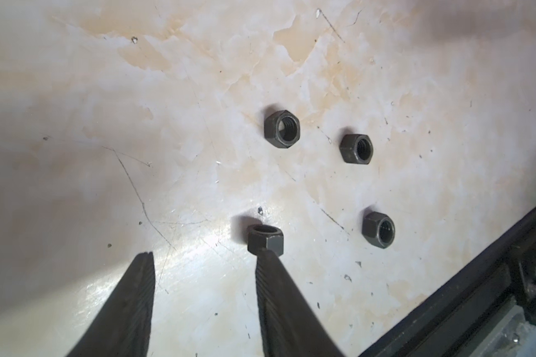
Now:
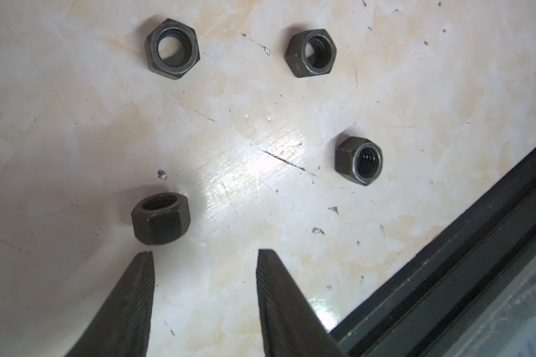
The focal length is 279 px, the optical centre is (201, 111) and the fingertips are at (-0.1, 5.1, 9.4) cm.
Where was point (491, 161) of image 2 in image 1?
[457, 251]
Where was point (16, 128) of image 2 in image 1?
[186, 158]
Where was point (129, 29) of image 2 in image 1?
[257, 110]
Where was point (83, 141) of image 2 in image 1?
[220, 176]
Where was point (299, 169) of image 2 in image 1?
[340, 227]
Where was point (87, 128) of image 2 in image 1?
[224, 168]
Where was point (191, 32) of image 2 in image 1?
[297, 121]
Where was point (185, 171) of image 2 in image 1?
[274, 211]
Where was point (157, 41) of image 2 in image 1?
[278, 122]
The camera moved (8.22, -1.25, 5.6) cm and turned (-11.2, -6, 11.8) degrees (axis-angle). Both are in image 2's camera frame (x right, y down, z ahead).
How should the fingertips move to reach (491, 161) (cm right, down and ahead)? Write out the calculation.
In image 1: (457, 251)
Lens distortion: small
Without the rotation = (457, 251) rotated by (11.2, 6, -11.8) degrees = (518, 141)
Parallax in x = 518 - 491 = 27 px
Pixels from centre = 518 - 201 = 317 px
Depth = (focal length * move right - pixels from centre * move ahead) / parallax = (279 * 8.22 - 317 * 5.6) / 27 = (2293.38 - 1775.2) / 27 = 518.18 / 27 = 19.2 cm
Right of the camera = (x - centre x) * depth / focal length = (491 - 201) * 19.2 / 279 = 20.0 cm
Down from the camera = (y - centre y) * depth / focal length = (161 - 111) * 19.2 / 279 = 3.4 cm
From the fingertips = (right, down, depth) - fingertips = (20.0, 3.4, 19.2) - (-0.1, 5.1, 9.4) = (20.1, -1.7, 9.8) cm
Between the fingers? no
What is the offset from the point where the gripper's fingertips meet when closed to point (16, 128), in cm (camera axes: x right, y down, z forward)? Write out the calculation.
In image 1: (186, 158)
Lens distortion: small
Without the rotation = (186, 158) rotated by (11.2, 6, -11.8) degrees = (219, 102)
Parallax in x = 219 - 16 = 203 px
Pixels from centre = 219 - 201 = 18 px
Depth = (focal length * move right - pixels from centre * move ahead) / parallax = (279 * 8.22 - 18 * 5.6) / 203 = (2293.38 - 100.8) / 203 = 2192.58 / 203 = 10.8 cm
Right of the camera = (x - centre x) * depth / focal length = (16 - 201) * 10.8 / 279 = -7.2 cm
Down from the camera = (y - centre y) * depth / focal length = (128 - 111) * 10.8 / 279 = 0.7 cm
From the fingertips = (right, down, depth) - fingertips = (-7.2, 0.7, 10.8) - (-0.1, 5.1, 9.4) = (-7.1, -4.4, 1.4) cm
Between the fingers? no
